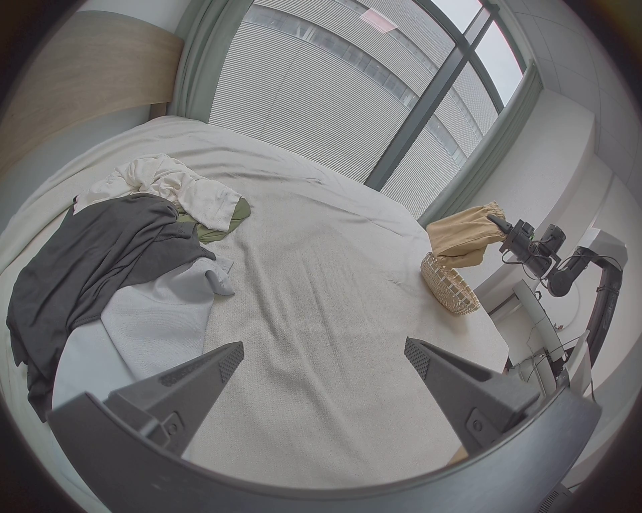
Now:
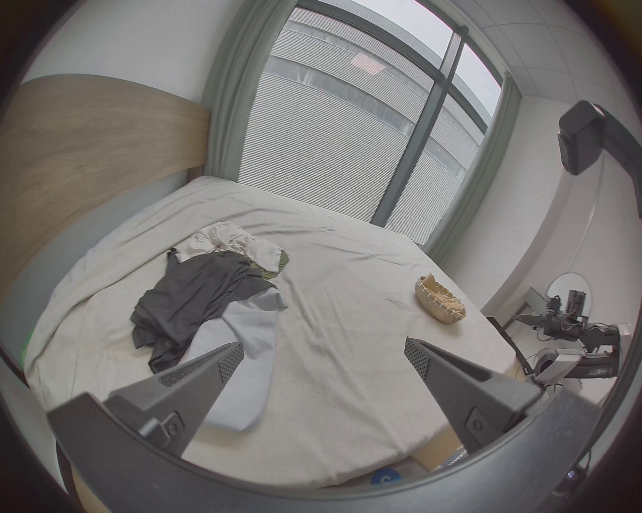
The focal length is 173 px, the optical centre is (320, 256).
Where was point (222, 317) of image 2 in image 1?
[101, 319]
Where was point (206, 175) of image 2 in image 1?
[171, 114]
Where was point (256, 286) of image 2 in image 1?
[175, 256]
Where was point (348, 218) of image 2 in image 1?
[340, 175]
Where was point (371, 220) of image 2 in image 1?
[364, 184]
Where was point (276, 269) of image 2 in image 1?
[225, 225]
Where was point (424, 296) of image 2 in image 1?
[436, 279]
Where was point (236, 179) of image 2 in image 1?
[206, 121]
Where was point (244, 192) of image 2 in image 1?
[211, 132]
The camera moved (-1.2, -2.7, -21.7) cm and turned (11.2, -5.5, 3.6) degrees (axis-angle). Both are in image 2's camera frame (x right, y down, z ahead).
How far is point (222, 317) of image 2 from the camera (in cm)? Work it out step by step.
In image 1: (101, 319)
Lens distortion: too large to triangulate
Depth ≈ 31.4 cm
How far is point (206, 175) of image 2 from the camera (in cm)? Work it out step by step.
In image 1: (171, 114)
Lens distortion: too large to triangulate
Depth ≈ 106.4 cm
